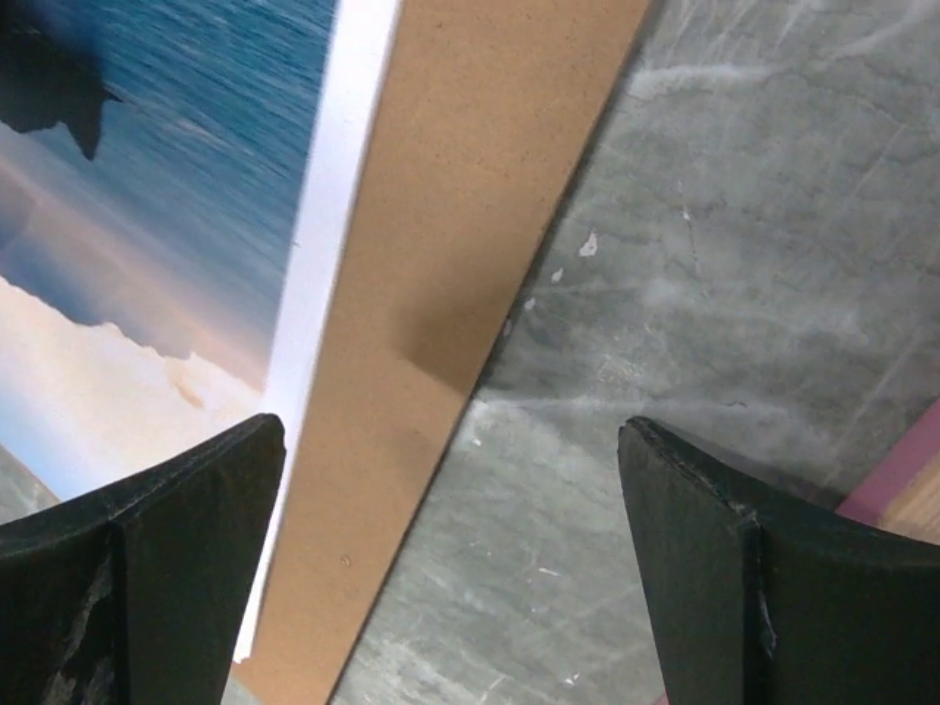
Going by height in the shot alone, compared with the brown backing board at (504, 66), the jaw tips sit lower.
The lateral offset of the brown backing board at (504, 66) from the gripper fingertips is 1.2cm to the right.
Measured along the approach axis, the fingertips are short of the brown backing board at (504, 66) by 5.6cm.
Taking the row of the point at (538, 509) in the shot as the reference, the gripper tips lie above it.
